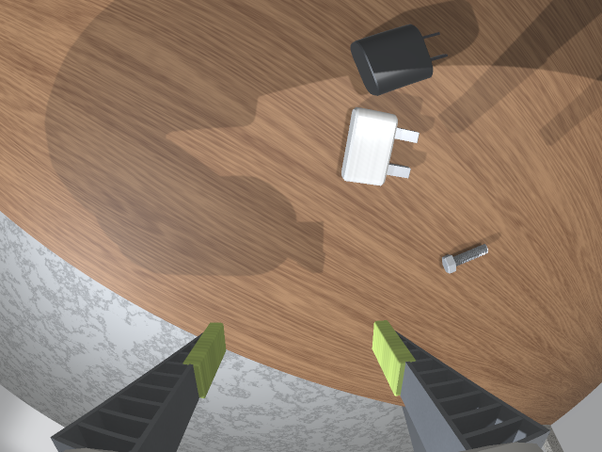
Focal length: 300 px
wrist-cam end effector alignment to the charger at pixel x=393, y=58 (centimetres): right by 4, then up by 13
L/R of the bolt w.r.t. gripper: right
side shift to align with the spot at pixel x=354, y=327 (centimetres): right by 5
